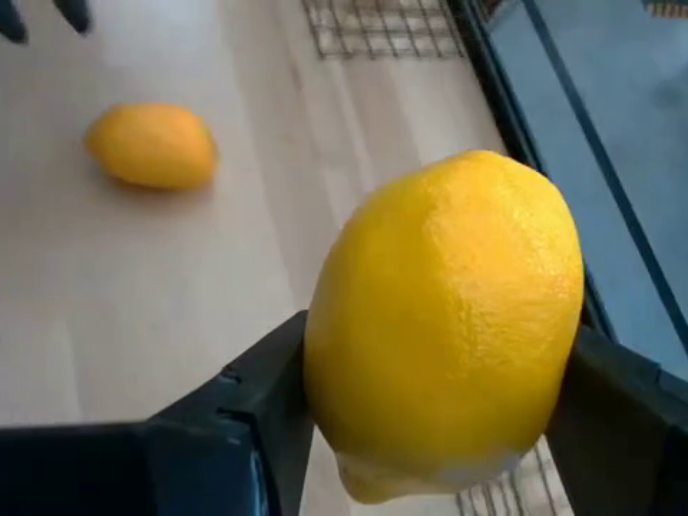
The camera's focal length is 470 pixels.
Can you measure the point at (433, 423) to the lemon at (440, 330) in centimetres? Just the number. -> 1.5
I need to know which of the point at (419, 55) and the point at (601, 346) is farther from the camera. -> point at (419, 55)
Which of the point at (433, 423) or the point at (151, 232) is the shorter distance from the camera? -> point at (433, 423)
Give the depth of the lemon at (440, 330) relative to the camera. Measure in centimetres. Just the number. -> 7.3
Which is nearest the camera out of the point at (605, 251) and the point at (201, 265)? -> point at (201, 265)
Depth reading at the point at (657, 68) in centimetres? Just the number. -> 207.9
